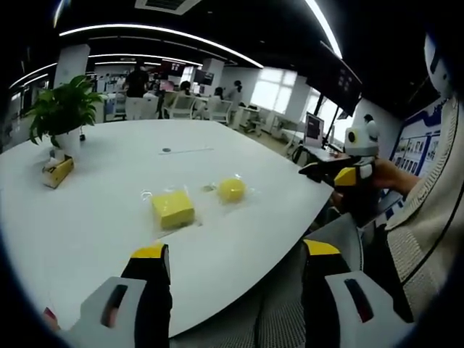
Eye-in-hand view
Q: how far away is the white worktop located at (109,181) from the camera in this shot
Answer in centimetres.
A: 34.8 centimetres
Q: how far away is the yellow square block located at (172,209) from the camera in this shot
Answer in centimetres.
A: 30.6 centimetres
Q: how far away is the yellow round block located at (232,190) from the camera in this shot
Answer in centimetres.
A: 43.6 centimetres
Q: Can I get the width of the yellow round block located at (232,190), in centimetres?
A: 8.5 centimetres
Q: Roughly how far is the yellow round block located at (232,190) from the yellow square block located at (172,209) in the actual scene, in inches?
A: 7.3 inches
